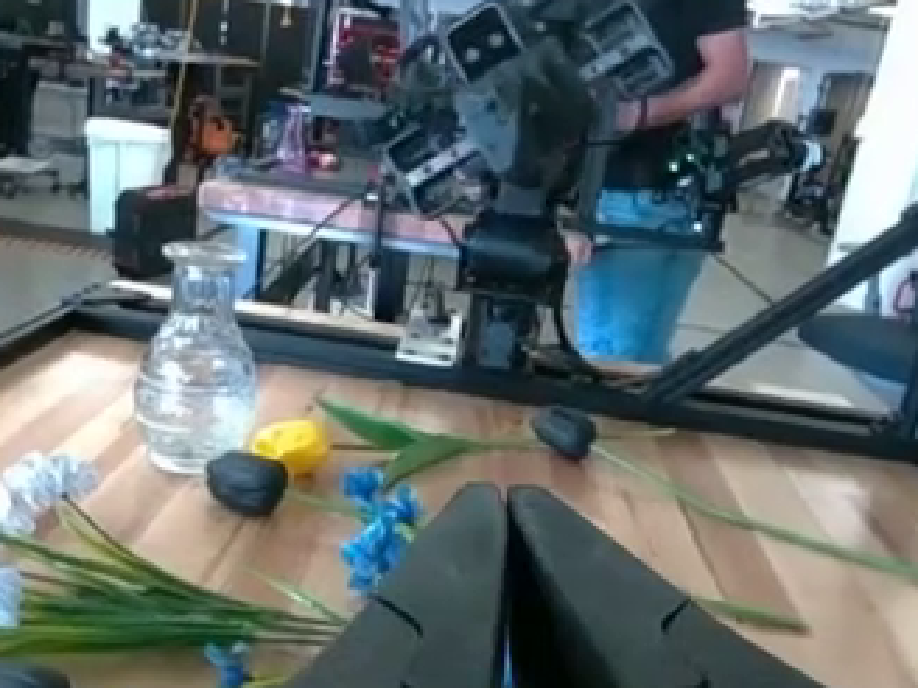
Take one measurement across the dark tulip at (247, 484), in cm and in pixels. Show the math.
Actual size ≈ 4.3 cm
Opposite edges: (208, 474), (281, 494)
Apparent size = √((281 - 208)² + (494 - 474)²) = 76 px
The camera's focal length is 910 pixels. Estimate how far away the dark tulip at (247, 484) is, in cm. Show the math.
Depth = focal length × actual size / apparent size = 910 × 4.3 / 76 = 51.5 cm
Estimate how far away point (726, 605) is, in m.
0.485
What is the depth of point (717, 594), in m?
0.501
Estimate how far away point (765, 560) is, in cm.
54.6
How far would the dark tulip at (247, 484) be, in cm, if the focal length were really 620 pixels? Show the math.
Depth = focal length × actual size / apparent size = 620 × 4.3 / 76 = 35.1 cm
